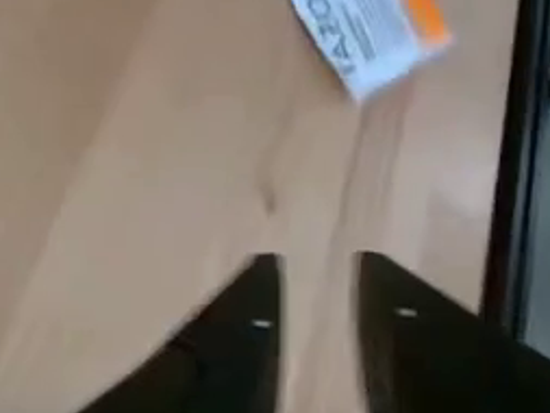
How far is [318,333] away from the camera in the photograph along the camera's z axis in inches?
9.36

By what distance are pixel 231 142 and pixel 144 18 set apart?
0.048m

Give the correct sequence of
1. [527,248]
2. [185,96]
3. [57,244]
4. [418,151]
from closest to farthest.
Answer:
[57,244] < [185,96] < [418,151] < [527,248]

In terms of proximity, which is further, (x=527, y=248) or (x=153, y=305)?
(x=527, y=248)

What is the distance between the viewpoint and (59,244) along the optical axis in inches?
7.18

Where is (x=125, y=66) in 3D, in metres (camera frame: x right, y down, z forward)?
(-0.045, -0.042, 0.205)

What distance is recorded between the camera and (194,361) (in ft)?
0.228

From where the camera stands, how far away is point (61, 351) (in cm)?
17.8

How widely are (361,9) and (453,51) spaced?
0.068m

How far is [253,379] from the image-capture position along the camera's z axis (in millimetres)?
67

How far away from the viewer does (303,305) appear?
0.772 ft

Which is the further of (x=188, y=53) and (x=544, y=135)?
(x=544, y=135)

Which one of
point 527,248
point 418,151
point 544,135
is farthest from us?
point 544,135

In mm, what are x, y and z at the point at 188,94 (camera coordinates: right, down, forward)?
(-28, -35, 219)

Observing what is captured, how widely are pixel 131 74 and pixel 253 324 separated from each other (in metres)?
0.143

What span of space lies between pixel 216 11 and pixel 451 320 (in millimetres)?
175

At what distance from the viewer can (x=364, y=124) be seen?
273 millimetres

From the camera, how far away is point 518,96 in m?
0.358

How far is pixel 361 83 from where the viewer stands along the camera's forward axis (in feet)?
0.896

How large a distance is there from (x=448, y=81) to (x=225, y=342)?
0.880ft

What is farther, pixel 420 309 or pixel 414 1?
pixel 414 1

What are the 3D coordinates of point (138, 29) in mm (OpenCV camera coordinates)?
(-42, -54, 211)

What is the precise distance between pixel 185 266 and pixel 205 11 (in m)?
0.085
